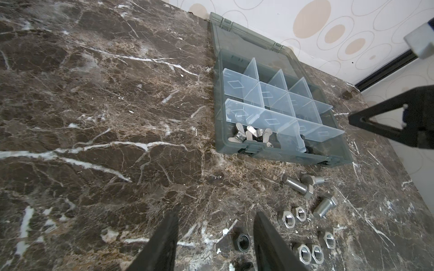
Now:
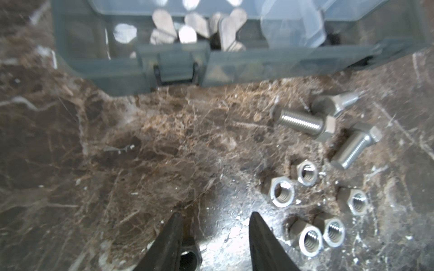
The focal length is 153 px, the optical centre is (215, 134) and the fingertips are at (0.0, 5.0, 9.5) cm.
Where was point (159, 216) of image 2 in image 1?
[229, 216]
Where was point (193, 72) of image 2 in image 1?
[257, 151]
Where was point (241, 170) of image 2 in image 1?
[267, 203]
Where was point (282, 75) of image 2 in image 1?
[286, 160]
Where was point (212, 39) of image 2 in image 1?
[258, 138]
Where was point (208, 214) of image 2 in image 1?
[251, 223]
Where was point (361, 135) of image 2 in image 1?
[327, 200]
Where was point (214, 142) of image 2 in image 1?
[255, 185]
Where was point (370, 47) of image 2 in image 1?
[325, 157]
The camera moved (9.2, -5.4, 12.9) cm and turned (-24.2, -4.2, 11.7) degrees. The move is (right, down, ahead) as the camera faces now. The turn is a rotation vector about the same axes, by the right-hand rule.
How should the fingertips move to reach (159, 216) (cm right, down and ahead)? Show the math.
Match in image 1: (229, 216)
Lens distortion: small
With the camera's turn undone = (229, 216) rotated by (24.2, 4.2, -11.7) degrees = (247, 141)
Parallax in x = 247 - 159 = 88 px
Pixels from centre = 247 - 215 = 32 px
Depth = (focal length * move right - pixels from centre * move ahead) / parallax = (153 * 9.2 - 32 * 12.9) / 88 = (1407.6 - 412.8) / 88 = 994.8 / 88 = 11.3 cm
Right of the camera: about -4.1 cm
Down from the camera: about 5.7 cm
Offset = (right, down, depth) - fingertips = (-4.1, 5.7, 11.3) - (0.0, 5.0, 9.5) = (-4.1, 0.7, 1.8) cm
Between the fingers? maybe
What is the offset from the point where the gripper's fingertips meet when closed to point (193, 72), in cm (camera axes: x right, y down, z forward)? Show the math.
Match in image 1: (257, 151)
Lens distortion: small
With the camera's turn undone = (257, 151) rotated by (24.2, 4.2, -11.7) degrees = (268, 74)
Parallax in x = 268 - 193 = 75 px
Pixels from centre = 268 - 215 = 53 px
Depth = (focal length * move right - pixels from centre * move ahead) / parallax = (153 * 9.2 - 53 * 12.9) / 75 = (1407.6 - 683.7) / 75 = 723.9 / 75 = 9.7 cm
Right of the camera: about -1.4 cm
Down from the camera: about -3.7 cm
Offset = (right, down, depth) - fingertips = (-1.4, -3.7, 9.7) - (0.0, 5.0, 9.5) = (-1.4, -8.7, 0.2) cm
Between the fingers? no
